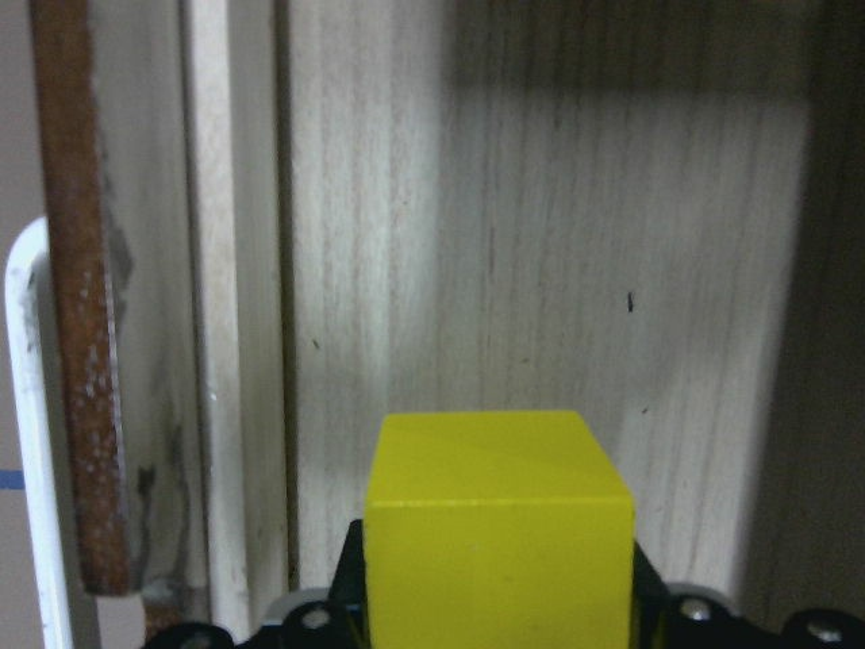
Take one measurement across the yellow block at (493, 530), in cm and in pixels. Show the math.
Actual span ≈ 5.0 cm
Endpoints: (365, 530), (633, 530)
Span in the image = 633 - 365 = 268 px
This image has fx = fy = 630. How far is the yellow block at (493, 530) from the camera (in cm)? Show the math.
Distance from the camera = focal length · actual span / span in the image = 630 · 5.0 / 268 = 11.8 cm
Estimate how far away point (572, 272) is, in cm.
17.0
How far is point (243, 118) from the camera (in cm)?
13.1
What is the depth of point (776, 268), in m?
0.172
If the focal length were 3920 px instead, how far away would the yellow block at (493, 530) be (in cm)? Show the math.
Distance from the camera = focal length · actual span / span in the image = 3920 · 5.0 / 268 = 73.1 cm
